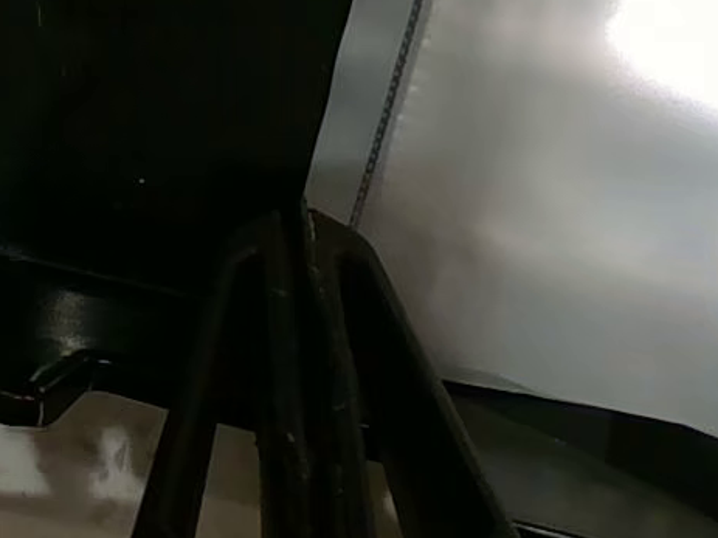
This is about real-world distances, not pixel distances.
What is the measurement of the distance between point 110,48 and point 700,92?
80 mm

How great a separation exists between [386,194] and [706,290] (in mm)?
43

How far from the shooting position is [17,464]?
16.1cm

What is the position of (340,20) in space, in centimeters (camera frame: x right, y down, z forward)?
(-0.3, -3.4, 14.2)

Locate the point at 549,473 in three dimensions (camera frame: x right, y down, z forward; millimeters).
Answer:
(24, 26, 135)

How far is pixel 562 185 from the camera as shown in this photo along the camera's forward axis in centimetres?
13.7

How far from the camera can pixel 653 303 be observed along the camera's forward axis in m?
0.139

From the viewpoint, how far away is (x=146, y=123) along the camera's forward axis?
14.7cm

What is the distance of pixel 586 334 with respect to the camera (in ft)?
0.464

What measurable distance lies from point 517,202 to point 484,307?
1.5 cm

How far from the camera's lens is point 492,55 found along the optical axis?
135 mm

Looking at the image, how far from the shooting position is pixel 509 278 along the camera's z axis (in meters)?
0.140

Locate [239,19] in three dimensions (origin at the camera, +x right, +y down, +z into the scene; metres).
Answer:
(-0.017, -0.035, 0.143)

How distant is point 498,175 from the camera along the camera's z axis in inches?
5.44

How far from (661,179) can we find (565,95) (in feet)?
0.053

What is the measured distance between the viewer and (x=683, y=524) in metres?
0.131
